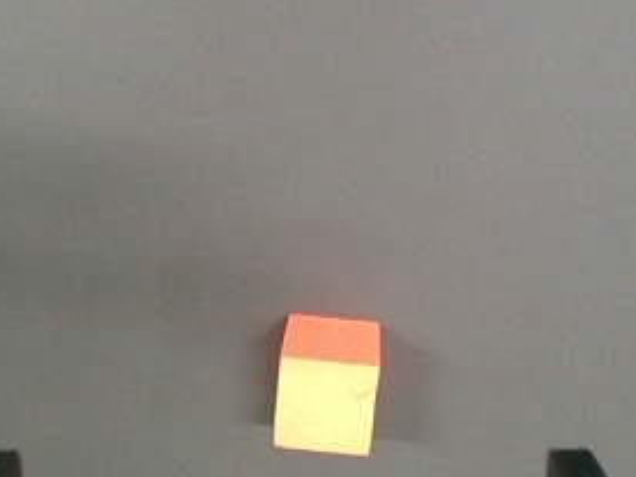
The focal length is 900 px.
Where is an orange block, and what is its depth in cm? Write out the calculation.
Position in the image: (332, 353)
Edge pixels: (321, 449), (335, 319)
Apparent size = sqrt((335 - 321)^2 + (449 - 319)^2) = 131 px
Actual size ≈ 8.1 cm
Distance from the camera = focal length * actual size / apparent size = 900 * 8.1 / 131 = 55.6 cm
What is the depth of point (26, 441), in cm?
61.8
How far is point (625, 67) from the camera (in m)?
0.536
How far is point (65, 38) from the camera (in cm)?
54.5
